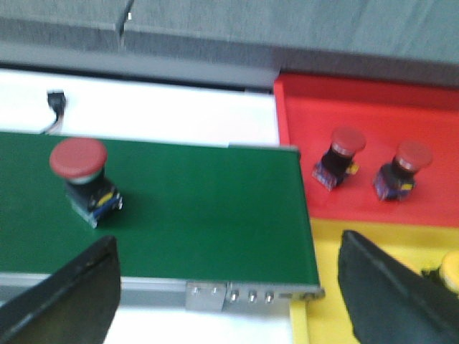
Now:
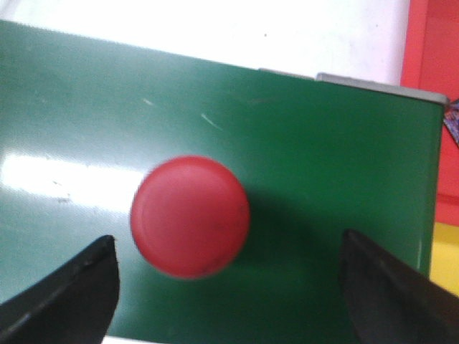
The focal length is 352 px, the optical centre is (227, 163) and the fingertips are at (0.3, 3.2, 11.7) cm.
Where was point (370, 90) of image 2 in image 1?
[256, 149]
